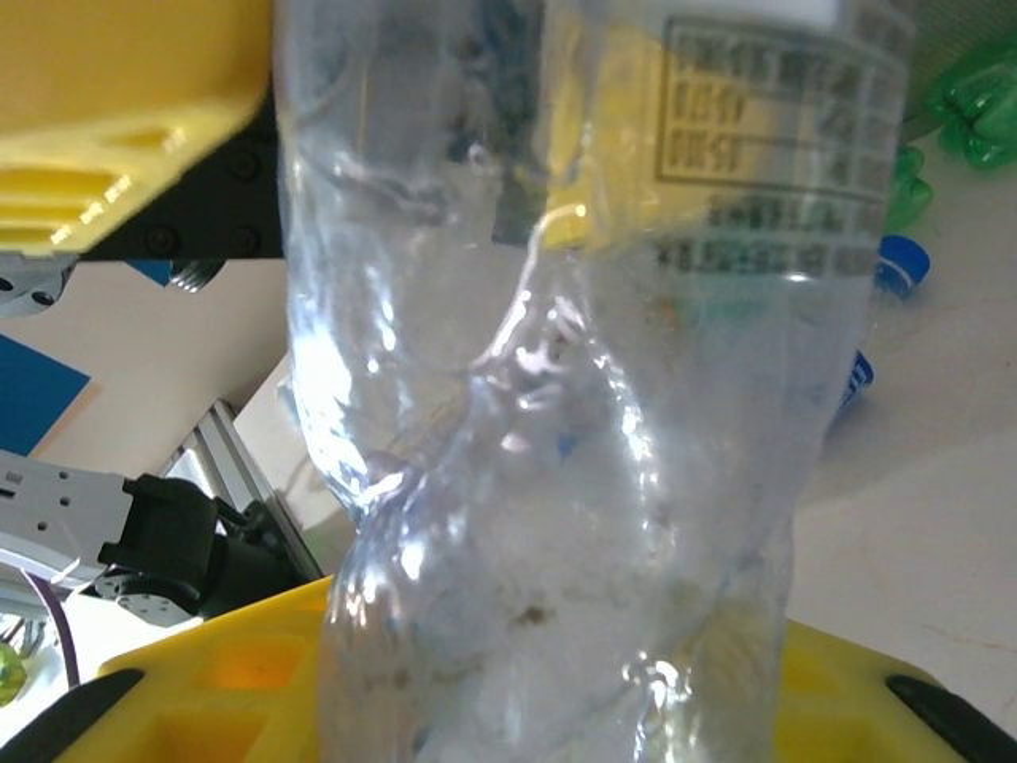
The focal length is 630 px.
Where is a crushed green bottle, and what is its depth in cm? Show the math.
Position in the image: (973, 96)
Edges: (971, 53), (971, 166)
Size in pixels = 166 - 53 = 113 px
Physical size: about 5.9 cm
Depth = focal length * physical size / size in pixels = 630 * 5.9 / 113 = 32.9 cm
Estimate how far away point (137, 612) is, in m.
0.42
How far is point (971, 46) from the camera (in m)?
0.34
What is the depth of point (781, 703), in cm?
6.1
